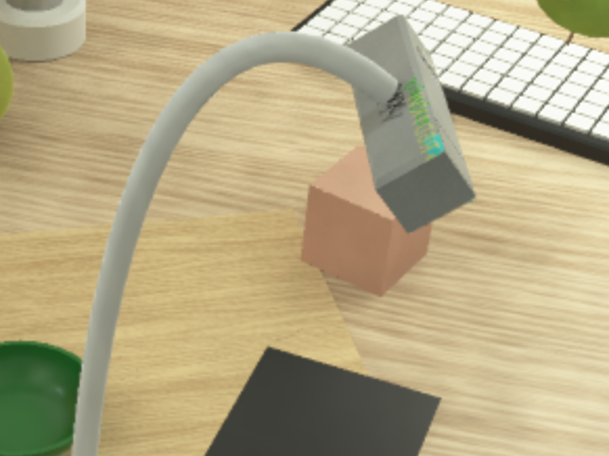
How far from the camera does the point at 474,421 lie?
80.5 cm

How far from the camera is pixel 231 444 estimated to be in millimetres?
768

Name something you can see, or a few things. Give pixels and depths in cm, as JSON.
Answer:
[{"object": "tile", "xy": [325, 434], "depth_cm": 78.1}, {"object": "keyboard", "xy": [540, 82], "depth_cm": 107.4}]

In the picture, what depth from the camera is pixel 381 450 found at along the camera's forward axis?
775mm

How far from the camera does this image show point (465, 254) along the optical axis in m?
0.927
